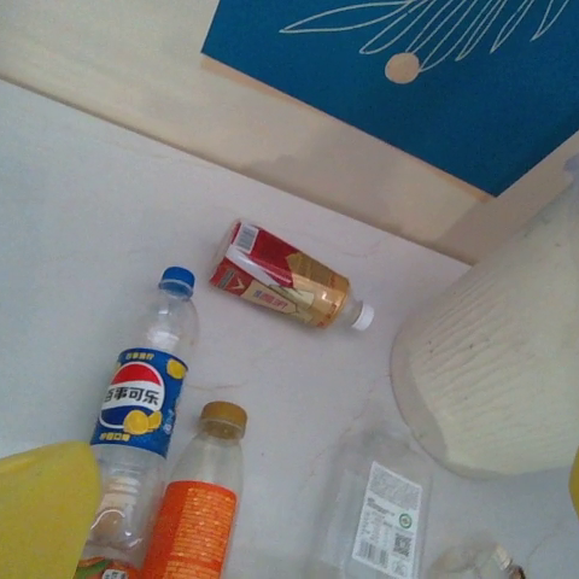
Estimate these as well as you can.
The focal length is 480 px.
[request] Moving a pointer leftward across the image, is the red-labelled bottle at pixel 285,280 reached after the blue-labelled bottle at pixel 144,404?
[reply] no
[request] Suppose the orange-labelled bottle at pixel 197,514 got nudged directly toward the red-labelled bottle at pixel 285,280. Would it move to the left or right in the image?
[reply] right
